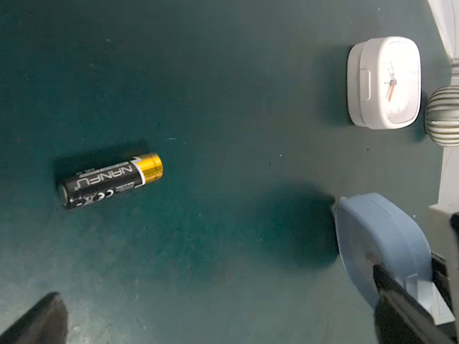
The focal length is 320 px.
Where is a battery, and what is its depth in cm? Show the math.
Location: (95, 185)
Edges: (60, 196), (161, 163)
Apparent size = √((161 - 60)² + (196 - 163)²) = 106 px
True size ≈ 4.8 cm
Distance = focal length · true size / apparent size = 320 · 4.8 / 106 = 14.5 cm
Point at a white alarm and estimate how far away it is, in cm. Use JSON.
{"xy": [383, 63], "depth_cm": 31.8}
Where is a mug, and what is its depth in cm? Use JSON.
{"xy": [453, 119], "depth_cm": 51.7}
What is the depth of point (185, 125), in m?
0.190
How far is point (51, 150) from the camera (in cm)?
13.8
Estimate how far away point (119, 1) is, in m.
0.158
